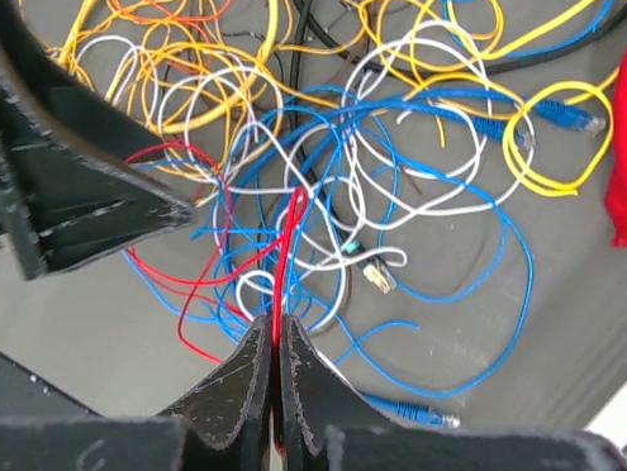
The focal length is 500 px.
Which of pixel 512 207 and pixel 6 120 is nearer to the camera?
pixel 6 120

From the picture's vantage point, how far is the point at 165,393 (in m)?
0.380

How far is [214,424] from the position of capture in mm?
70

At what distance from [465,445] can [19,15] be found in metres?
0.302

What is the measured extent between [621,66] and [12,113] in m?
0.336

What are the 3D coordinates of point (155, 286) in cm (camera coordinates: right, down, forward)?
(-12.6, 4.1, 38.7)

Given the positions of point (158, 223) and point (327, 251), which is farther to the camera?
point (327, 251)

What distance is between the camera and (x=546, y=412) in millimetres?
338

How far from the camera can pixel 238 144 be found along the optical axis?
14.93 inches

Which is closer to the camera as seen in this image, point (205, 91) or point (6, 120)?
point (6, 120)

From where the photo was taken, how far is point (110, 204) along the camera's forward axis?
231mm

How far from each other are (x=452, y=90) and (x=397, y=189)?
0.076 m

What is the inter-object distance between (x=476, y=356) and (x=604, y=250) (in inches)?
4.38

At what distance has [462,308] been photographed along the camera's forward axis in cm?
35.2

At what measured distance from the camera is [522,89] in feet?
1.169

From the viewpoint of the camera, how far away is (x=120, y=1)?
0.408 metres

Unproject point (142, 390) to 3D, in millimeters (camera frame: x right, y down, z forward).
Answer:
(-136, 124, 383)

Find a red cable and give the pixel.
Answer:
[288,236]
